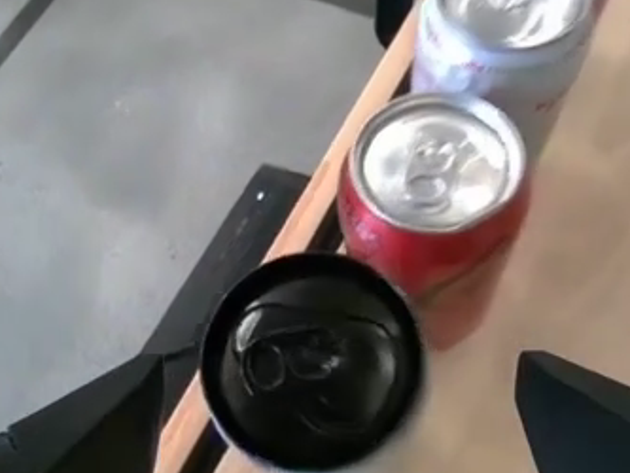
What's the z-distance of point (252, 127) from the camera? About 1.50 meters.
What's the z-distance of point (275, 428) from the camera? About 0.14 meters.
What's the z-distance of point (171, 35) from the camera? About 1.66 meters.
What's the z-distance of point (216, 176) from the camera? About 1.45 meters.
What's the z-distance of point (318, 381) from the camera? About 0.14 meters.
